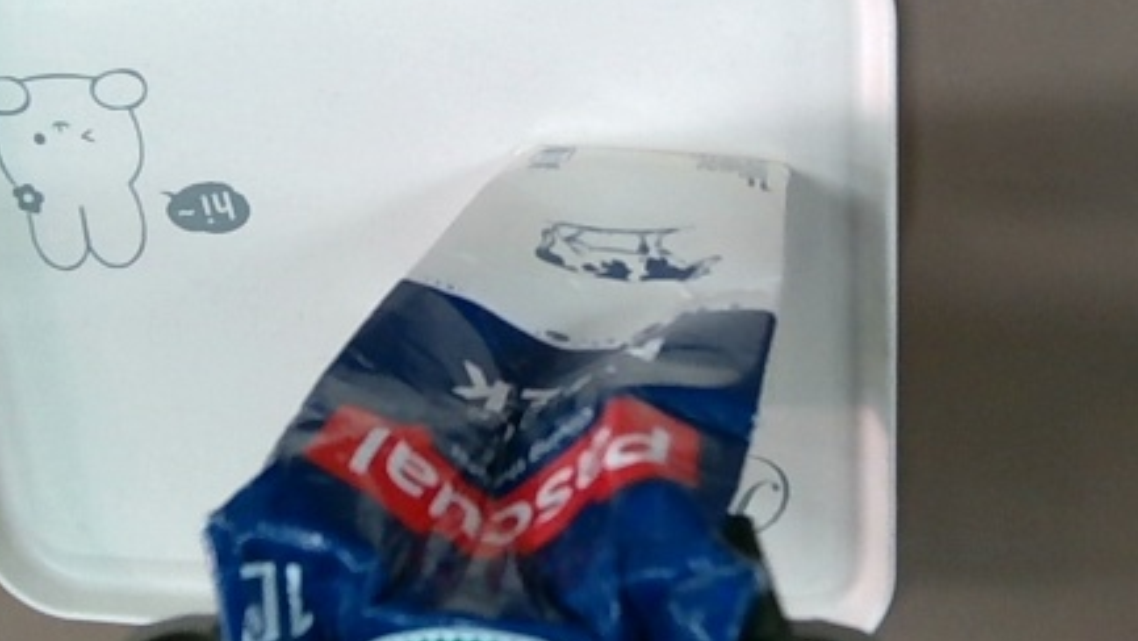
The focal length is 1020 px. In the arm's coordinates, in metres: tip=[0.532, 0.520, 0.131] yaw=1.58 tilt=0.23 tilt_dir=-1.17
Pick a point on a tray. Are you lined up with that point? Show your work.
Tray: at (166, 156)
Where the gripper would land: (654, 313)
Gap right in the picture ≈ -0.151 m
Gap up in the picture ≈ 0.043 m
Picture right, in the arm's axes = (cos(yaw), sin(yaw)) = (cos(1.58), sin(1.58)) = (-0.009, 1.000)
Picture up, in the arm's axes = (-sin(yaw), cos(yaw)) = (-1.000, -0.009)
Move = gap right * picture right + gap up * picture up = -0.151 * (-0.009, 1.000) + 0.043 * (-1.000, -0.009) = (-0.042, -0.151) m
Goal = tip + move = (0.532, 0.520) + (-0.042, -0.151) = (0.490, 0.369) m
Length of the move = sqrt((-0.042)^2 + (-0.151)^2) = 0.157 m
Lined up (within 0.02 m)? 0.157 >= 0.02, so no
